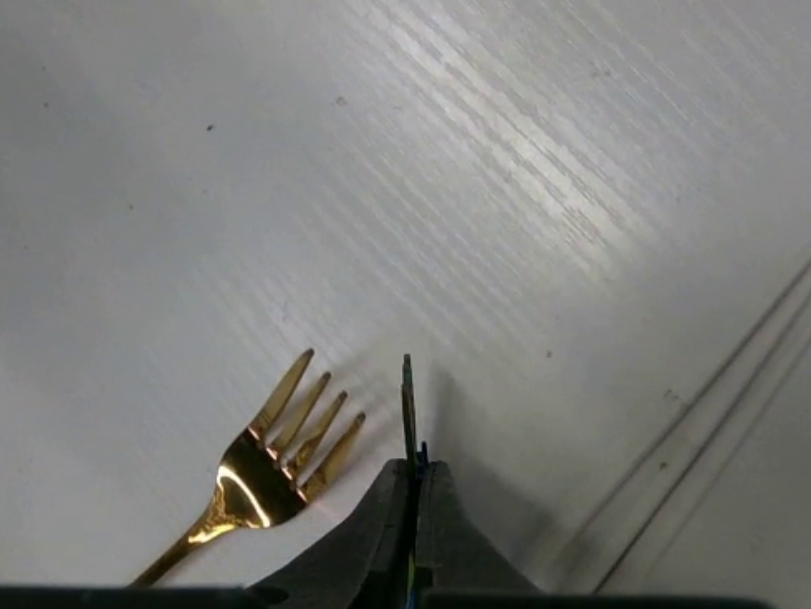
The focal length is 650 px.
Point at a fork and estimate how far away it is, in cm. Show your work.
Pixel: (257, 495)
Opposite edges: (218, 464), (289, 519)
Span in the image = √((289 − 218)² + (519 − 464)²) = 90 px
Real span ≈ 2.5 cm
Distance from the camera = focal length × real span / span in the image = 650 × 2.5 / 90 = 18.1 cm
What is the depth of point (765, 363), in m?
0.138
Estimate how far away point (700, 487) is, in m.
0.146
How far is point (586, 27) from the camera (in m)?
0.138
